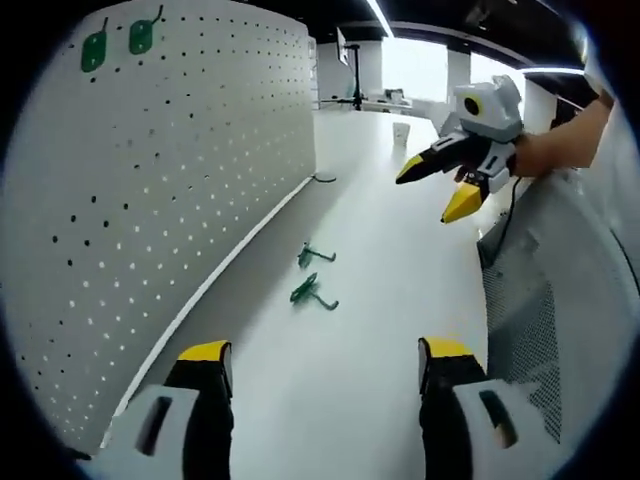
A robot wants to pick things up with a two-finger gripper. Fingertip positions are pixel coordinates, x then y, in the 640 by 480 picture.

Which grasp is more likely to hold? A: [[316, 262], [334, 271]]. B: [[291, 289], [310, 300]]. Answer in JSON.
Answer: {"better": "B", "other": "misses"}

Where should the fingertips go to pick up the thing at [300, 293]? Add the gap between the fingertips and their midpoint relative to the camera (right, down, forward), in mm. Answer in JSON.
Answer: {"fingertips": [[296, 286], [313, 297]], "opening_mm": 26, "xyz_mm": [-21, 54, 238]}

